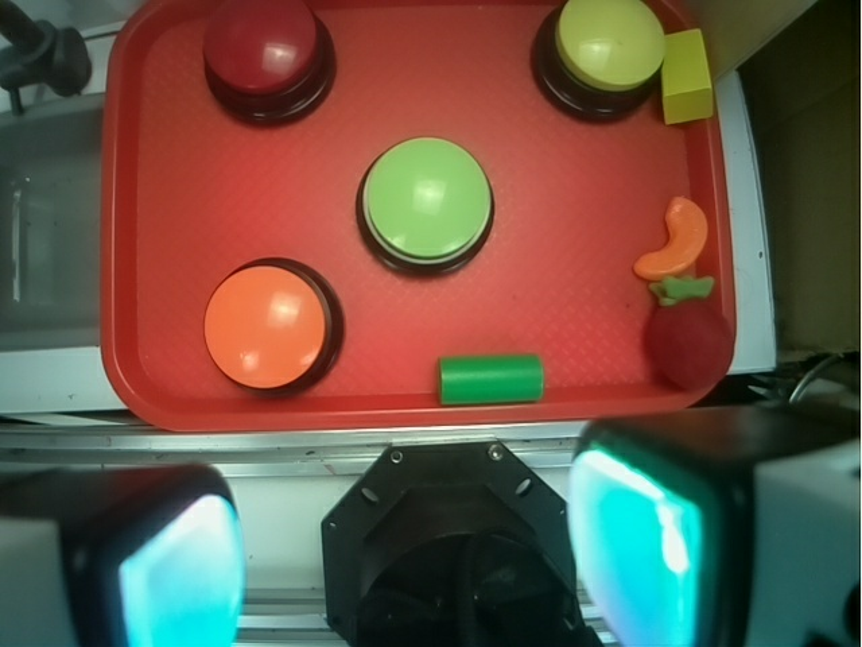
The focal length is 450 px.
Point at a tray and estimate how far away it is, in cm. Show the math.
Position in the image: (210, 194)
Opposite edges: (103, 215), (727, 215)
Size in pixels = 727 - 103 = 624 px
True size ≈ 40.6 cm
Distance = focal length * true size / size in pixels = 450 * 40.6 / 624 = 29.3 cm
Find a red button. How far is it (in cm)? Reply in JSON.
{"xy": [259, 41], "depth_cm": 25.2}
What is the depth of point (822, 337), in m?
0.27
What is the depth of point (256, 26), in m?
0.25
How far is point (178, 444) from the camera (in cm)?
28.1
